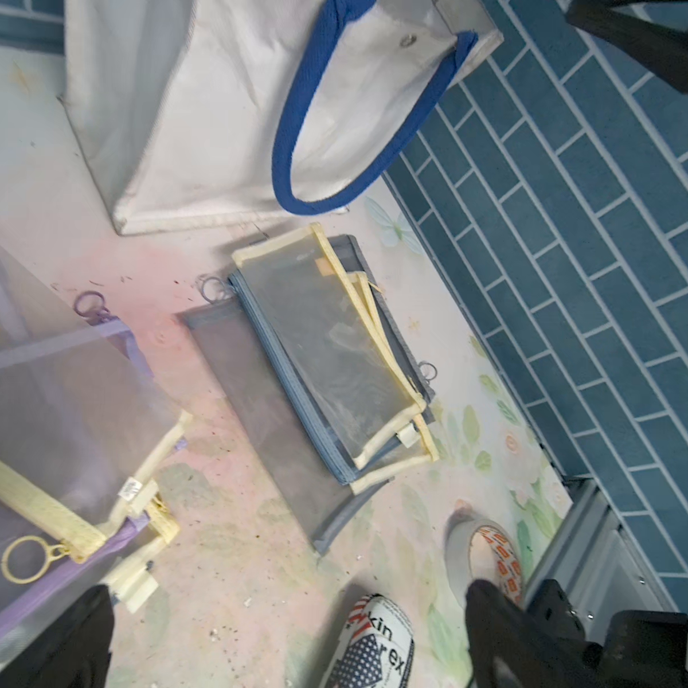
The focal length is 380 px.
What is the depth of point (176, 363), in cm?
33.6
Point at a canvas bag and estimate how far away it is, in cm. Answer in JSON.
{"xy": [204, 84], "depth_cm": 26.7}
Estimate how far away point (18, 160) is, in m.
0.333
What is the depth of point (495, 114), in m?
0.554
